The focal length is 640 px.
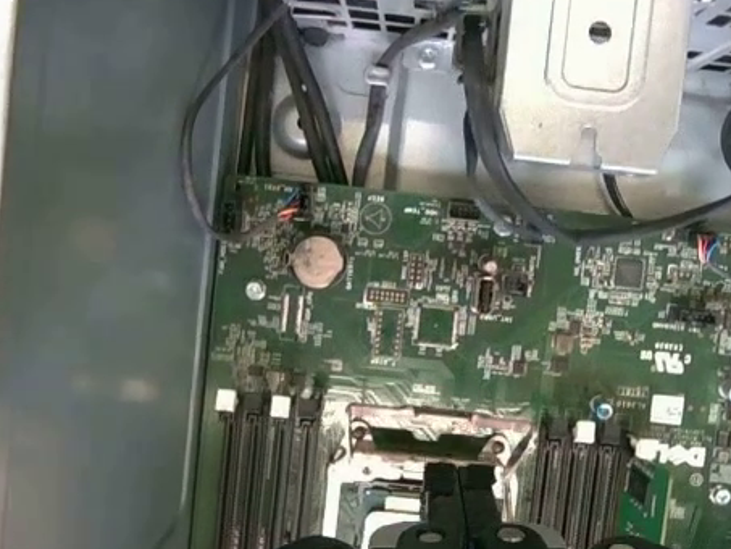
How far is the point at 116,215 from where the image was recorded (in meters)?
0.174

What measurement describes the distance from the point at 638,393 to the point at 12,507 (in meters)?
0.212

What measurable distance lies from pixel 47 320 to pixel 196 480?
140mm

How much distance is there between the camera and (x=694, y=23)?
0.191 metres

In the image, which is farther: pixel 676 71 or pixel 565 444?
pixel 565 444

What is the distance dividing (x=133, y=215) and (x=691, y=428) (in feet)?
0.726

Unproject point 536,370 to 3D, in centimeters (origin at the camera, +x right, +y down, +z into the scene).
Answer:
(6.8, 3.8, 25.2)

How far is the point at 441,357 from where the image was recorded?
255 millimetres

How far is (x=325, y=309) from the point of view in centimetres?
25.6

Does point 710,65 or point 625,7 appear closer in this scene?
point 625,7

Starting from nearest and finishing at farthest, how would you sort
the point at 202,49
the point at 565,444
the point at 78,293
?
the point at 78,293 < the point at 202,49 < the point at 565,444

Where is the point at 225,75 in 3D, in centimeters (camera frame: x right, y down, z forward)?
(-4.8, -6.9, 22.2)

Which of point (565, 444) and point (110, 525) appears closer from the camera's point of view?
point (110, 525)

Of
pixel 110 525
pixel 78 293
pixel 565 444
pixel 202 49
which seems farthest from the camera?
pixel 565 444

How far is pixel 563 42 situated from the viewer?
0.162 metres

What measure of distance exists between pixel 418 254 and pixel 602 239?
7.1 centimetres

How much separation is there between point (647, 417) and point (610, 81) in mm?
149

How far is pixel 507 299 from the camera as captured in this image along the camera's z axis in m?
0.251

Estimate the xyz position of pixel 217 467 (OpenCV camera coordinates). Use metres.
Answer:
(-0.059, 0.077, 0.265)

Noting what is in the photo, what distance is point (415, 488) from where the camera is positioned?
255 millimetres

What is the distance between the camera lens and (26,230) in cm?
13.5

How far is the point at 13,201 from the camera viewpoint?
0.129 meters

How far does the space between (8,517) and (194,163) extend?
0.122m
